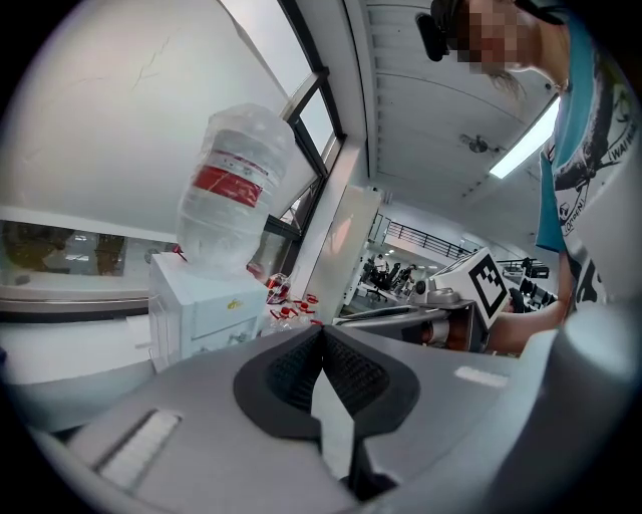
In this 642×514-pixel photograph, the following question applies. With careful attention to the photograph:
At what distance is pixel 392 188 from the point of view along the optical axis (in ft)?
9.412

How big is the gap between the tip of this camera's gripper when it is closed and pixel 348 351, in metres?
0.037

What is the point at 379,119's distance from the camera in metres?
1.537

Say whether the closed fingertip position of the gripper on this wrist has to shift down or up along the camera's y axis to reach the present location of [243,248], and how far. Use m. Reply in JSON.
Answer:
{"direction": "up", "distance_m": 0.066}

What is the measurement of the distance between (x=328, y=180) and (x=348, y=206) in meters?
0.447

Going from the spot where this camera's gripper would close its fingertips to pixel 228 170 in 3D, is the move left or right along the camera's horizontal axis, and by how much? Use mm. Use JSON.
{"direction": "left", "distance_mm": 219}

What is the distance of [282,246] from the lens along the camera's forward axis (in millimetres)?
1775

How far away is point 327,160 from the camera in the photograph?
1780mm

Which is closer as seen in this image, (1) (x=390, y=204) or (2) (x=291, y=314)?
(2) (x=291, y=314)

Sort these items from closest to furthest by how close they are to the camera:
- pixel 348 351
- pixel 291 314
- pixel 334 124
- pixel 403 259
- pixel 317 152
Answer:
pixel 348 351 → pixel 291 314 → pixel 317 152 → pixel 334 124 → pixel 403 259

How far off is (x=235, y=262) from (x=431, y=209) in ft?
13.495

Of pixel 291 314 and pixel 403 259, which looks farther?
pixel 403 259

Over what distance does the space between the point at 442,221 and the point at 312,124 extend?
612.1 cm

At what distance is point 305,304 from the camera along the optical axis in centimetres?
131.8

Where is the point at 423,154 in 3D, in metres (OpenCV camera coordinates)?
(1.496, -1.480, 1.766)

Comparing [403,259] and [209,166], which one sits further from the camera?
[403,259]

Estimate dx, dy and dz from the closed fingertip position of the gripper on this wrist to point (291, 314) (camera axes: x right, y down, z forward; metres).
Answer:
(-0.257, 0.427, 1.010)

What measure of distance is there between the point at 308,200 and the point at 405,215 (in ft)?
18.330

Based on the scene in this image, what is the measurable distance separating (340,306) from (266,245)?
107.4 cm

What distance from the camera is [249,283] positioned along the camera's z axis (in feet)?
1.425

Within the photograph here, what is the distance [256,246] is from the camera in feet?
1.414

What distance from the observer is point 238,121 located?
25.5 cm

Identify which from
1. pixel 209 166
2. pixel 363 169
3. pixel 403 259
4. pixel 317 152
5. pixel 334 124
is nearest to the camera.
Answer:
pixel 209 166

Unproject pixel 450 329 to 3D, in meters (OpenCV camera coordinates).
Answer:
(0.126, 0.075, 0.113)

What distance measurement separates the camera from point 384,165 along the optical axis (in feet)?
8.085

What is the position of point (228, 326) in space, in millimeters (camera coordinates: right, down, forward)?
(-259, 200, 349)

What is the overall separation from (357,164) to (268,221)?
1.487 meters
